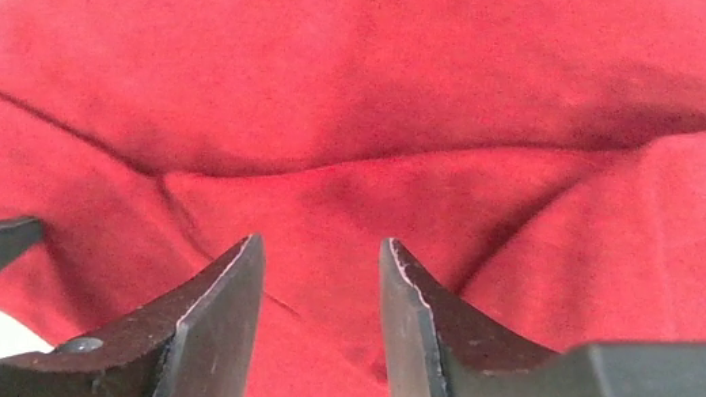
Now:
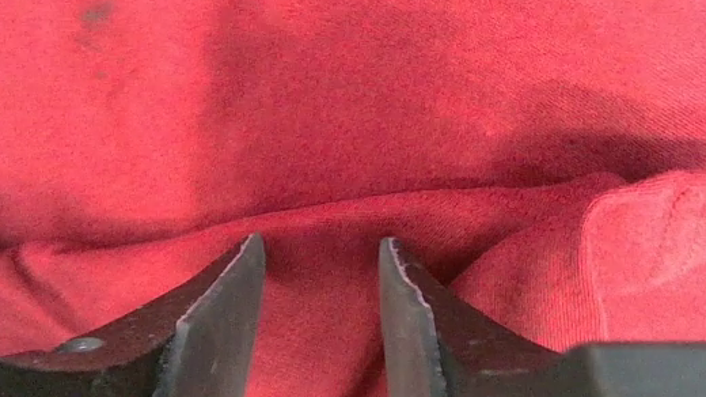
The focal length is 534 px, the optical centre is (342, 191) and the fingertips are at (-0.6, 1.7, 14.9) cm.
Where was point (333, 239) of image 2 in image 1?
[421, 186]
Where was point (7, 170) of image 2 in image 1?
[171, 108]
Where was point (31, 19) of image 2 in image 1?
out of view
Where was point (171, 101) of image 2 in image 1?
[309, 57]
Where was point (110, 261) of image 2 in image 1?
[238, 189]
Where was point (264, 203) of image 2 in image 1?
[370, 149]
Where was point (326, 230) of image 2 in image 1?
[415, 178]
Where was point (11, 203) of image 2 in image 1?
[167, 135]
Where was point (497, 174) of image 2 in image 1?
[574, 137]
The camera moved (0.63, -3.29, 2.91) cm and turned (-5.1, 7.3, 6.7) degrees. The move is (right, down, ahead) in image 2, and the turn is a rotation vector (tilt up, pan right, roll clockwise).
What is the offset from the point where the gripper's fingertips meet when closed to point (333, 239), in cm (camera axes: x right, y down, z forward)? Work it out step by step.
Match in image 1: (421, 186)
Lens distortion: small
Without the rotation = (421, 186) rotated by (5.1, -7.3, -6.7) degrees = (349, 133)
Parallax in y = 133 - 239 = -106 px
Pixels from centre = 133 - 191 = -58 px
Depth = (focal length * move down - pixels from centre * move ahead) / parallax = (534 * (-3.29) - (-58) * 2.91) / (-106) = (-1756.86 - (-168.78)) / (-106) = -1588.08 / (-106) = 15.0 cm
Right of the camera = (x - centre x) * depth / focal length = (333 - 342) * 15.0 / 534 = -0.3 cm
Down from the camera = (y - centre y) * depth / focal length = (239 - 191) * 15.0 / 534 = 1.3 cm
From the fingertips = (right, down, depth) - fingertips = (-0.3, 1.3, 15.0) - (-0.6, 1.7, 14.9) = (0.3, -0.4, 0.1) cm
Between the fingers? yes
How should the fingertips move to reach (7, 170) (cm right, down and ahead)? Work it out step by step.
Match in image 1: (171, 108)
Lens distortion: small
Without the rotation = (171, 108) rotated by (5.1, -7.3, -6.7) degrees = (77, 79)
Parallax in y = 79 - 170 = -91 px
Pixels from centre = 79 - 191 = -112 px
Depth = (focal length * move down - pixels from centre * move ahead) / parallax = (534 * (-3.29) - (-112) * 2.91) / (-91) = (-1756.86 - (-325.92)) / (-91) = -1430.94 / (-91) = 15.7 cm
Right of the camera ~ -10.0 cm
Down from the camera ~ -0.6 cm
From the fingertips = (right, down, depth) - fingertips = (-10.0, -0.6, 15.7) - (-0.6, 1.7, 14.9) = (-9.4, -2.3, 0.8) cm
Between the fingers? no
